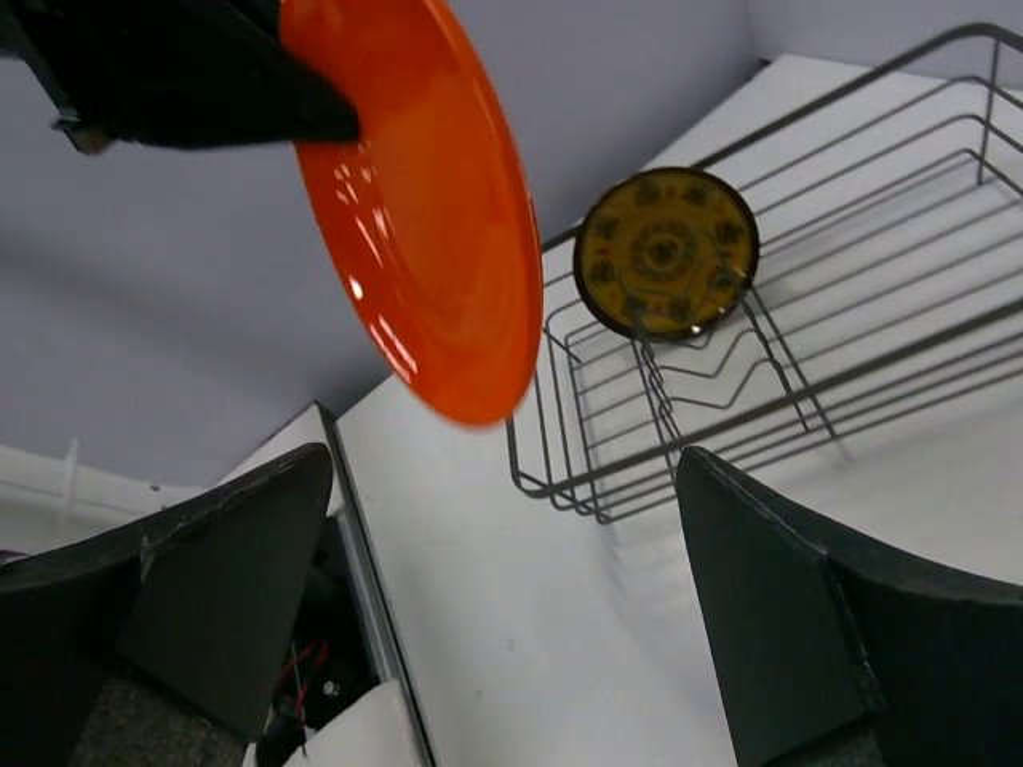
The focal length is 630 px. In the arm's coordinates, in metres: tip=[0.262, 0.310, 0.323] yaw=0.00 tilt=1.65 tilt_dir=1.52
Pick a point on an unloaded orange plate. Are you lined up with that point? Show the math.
Unloaded orange plate: at (421, 206)
Going straight down, the gripper lands at: (787, 762)
Offset right in the image ≈ -0.021 m
Offset up in the image ≈ 0.099 m
Image right, in the arm's axes = (cos(yaw), sin(yaw)) = (cos(0.00), sin(0.00)) = (1.000, 0.000)
Image up, in the arm's axes = (-sin(yaw), cos(yaw)) = (0.000, 1.000)
Move = offset right × image right + offset up × image up = -0.021 × (1.000, 0.000) + 0.099 × (0.000, 1.000) = (-0.021, 0.099) m
Target = tip + move = (0.262, 0.310) + (-0.021, 0.099) = (0.241, 0.409) m
Length of the move = √((-0.021)² + 0.099²) = 0.101 m
Lined up (within 0.02 m)? 0.101 ≥ 0.02, so no
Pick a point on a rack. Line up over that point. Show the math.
Rack: at (875, 320)
Going straight down, the gripper lands at: (787, 762)
Offset right in the image ≈ 0.144 m
Offset up in the image ≈ 0.265 m
Image right, in the arm's axes = (cos(yaw), sin(yaw)) = (cos(0.00), sin(0.00)) = (1.000, 0.000)
Image up, in the arm's axes = (-sin(yaw), cos(yaw)) = (0.000, 1.000)
Move = offset right × image right + offset up × image up = 0.144 × (1.000, 0.000) + 0.265 × (0.000, 1.000) = (0.144, 0.265) m
Target = tip + move = (0.262, 0.310) + (0.144, 0.265) = (0.406, 0.575) m
Length of the move = √(0.144² + 0.265²) = 0.302 m
Lined up already (within 0.02 m)? 0.302 ≥ 0.02, so no
